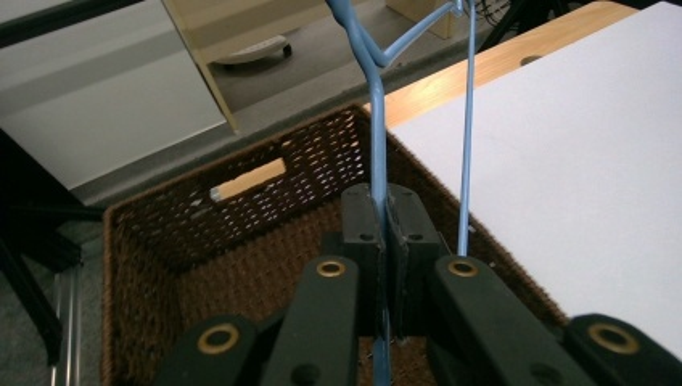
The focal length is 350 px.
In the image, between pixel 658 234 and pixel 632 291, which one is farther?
pixel 658 234

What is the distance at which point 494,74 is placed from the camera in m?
0.561

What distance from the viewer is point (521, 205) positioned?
38.6 cm

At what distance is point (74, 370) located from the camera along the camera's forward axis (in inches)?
37.39

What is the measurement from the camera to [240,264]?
0.384m

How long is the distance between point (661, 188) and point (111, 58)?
1.403 m

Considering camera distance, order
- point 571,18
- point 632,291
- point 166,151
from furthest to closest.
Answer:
point 166,151, point 571,18, point 632,291

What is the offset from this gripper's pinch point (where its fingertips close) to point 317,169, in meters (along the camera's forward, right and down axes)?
(0.276, -0.036, -0.034)

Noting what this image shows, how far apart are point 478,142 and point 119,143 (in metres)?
1.330

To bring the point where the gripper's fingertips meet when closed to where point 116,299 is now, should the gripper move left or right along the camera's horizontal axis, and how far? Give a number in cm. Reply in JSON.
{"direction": "left", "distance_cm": 17.8}

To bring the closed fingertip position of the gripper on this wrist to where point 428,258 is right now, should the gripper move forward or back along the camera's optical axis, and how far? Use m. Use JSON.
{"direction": "back", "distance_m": 0.036}

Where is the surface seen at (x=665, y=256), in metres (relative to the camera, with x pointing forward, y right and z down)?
(0.325, 0.304, 0.059)

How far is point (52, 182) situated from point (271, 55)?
1.199 metres

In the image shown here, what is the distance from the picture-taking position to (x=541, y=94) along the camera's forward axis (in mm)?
493

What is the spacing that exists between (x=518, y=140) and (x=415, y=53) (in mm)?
1360

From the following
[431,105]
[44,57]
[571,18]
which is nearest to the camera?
[431,105]

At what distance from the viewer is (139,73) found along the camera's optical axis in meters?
1.197

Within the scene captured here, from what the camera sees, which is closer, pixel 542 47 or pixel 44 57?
pixel 542 47

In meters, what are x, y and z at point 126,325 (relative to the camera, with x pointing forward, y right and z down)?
(0.257, -0.160, 0.098)

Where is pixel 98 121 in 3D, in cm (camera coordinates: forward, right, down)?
(122.4, -85.7, -25.4)

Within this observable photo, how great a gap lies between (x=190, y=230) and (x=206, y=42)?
3.741 feet

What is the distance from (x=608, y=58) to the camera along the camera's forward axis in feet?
1.702

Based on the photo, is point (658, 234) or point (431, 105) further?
point (431, 105)

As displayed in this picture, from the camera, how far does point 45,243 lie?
1.089 meters

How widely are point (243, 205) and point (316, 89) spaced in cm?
133.5

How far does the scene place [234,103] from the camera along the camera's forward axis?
65.05 inches

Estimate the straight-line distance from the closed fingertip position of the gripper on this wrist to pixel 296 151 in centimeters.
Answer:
25.8
